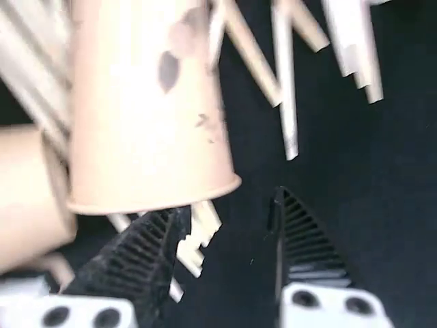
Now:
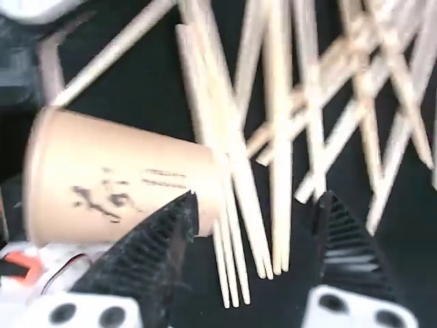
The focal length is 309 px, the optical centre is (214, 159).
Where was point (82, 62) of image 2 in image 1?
out of view
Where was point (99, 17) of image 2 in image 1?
out of view
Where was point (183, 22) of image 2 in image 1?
out of view
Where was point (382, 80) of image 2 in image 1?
out of view
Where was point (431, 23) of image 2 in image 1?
out of view
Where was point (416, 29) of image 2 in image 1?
out of view
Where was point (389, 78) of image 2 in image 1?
out of view
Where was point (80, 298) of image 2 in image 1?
on the gripper
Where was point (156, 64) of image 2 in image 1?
out of view
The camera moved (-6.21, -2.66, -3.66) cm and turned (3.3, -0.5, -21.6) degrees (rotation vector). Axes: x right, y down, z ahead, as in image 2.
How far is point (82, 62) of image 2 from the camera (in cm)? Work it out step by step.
In image 1: out of view, so can't triangulate
Depth by eye ≈ 18.4 cm
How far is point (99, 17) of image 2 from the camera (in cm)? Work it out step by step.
In image 1: out of view, so can't triangulate
Depth by eye ≈ 18.0 cm
